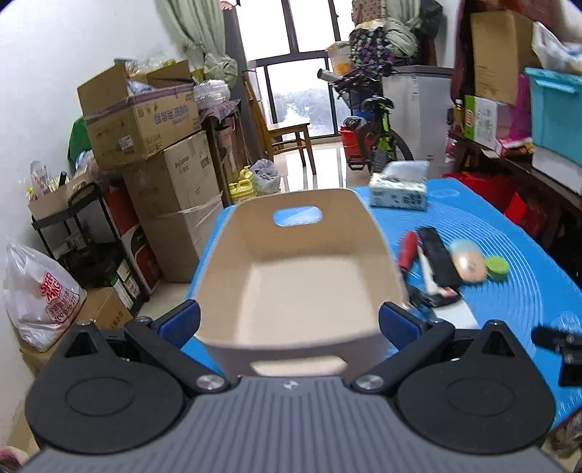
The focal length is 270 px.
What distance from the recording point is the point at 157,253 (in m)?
1.145

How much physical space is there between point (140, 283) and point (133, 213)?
32.1 centimetres

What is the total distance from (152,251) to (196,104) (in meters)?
0.726

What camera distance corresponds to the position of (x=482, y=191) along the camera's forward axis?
3.188 ft

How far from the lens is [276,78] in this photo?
2.797 m

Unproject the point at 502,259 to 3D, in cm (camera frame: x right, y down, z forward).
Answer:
(35.2, 3.5, 35.1)

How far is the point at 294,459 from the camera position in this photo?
0.037 meters

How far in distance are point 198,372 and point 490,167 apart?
1490 millimetres

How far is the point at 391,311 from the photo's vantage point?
119 millimetres

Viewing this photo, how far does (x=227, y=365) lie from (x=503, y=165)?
1130mm

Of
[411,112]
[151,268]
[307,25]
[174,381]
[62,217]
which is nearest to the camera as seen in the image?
[174,381]

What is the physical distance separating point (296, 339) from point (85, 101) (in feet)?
3.422

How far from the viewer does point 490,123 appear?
0.831m

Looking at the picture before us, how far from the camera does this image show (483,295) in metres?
0.325

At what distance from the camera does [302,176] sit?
7.306 ft

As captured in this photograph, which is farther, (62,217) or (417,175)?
(62,217)

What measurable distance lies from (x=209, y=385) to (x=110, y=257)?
44.54 inches

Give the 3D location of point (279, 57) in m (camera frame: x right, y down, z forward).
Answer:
(-0.141, -2.086, 2.636)

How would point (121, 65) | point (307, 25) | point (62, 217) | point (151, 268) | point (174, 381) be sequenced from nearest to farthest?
point (174, 381) < point (121, 65) < point (62, 217) < point (151, 268) < point (307, 25)

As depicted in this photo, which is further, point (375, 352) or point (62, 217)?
point (62, 217)

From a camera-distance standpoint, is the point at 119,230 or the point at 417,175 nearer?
the point at 417,175

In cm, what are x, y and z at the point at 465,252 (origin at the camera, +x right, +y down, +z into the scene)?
(28.2, 2.3, 37.6)

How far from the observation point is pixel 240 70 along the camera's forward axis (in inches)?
69.99
